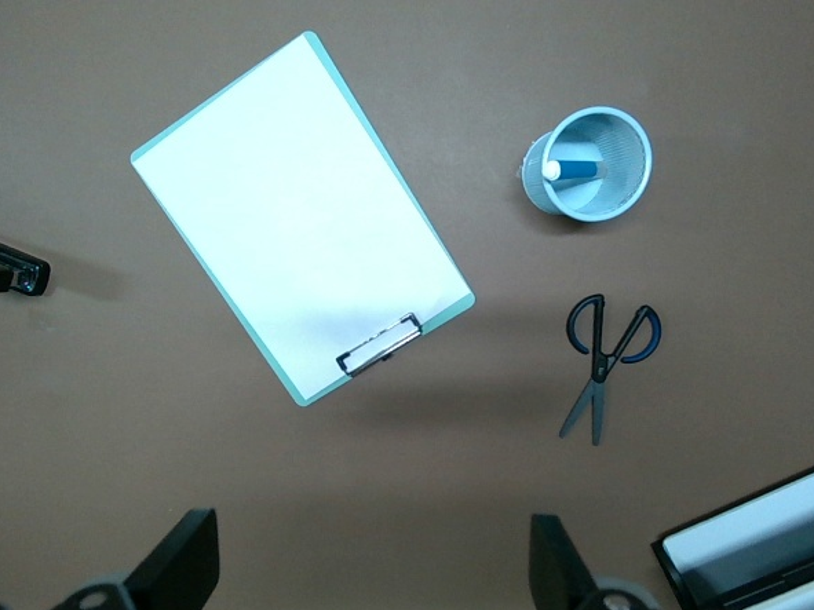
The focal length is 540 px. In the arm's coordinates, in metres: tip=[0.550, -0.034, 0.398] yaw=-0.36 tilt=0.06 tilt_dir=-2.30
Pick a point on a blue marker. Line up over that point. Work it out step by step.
Blue marker: pixel (572, 170)
Spot straight below the gripper: (407, 326)
Gap right in the picture ≈ 0.142 m
Gap up in the picture ≈ 0.144 m
Picture right, in the arm's axes = (cos(yaw), sin(yaw)) = (cos(-0.36), sin(-0.36)) = (0.936, -0.352)
Picture up, in the arm's axes = (-sin(yaw), cos(yaw)) = (0.352, 0.936)
Move = gap right × picture right + gap up × picture up = 0.142 × (0.936, -0.352) + 0.144 × (0.352, 0.936) = (0.184, 0.085) m
Target = tip + move = (0.550, -0.034) + (0.184, 0.085) = (0.734, 0.051) m
Distance to move = √(0.184² + 0.085²) = 0.203 m
Lined up before moving (within 0.02 m)? 0.203 ≥ 0.02, so no
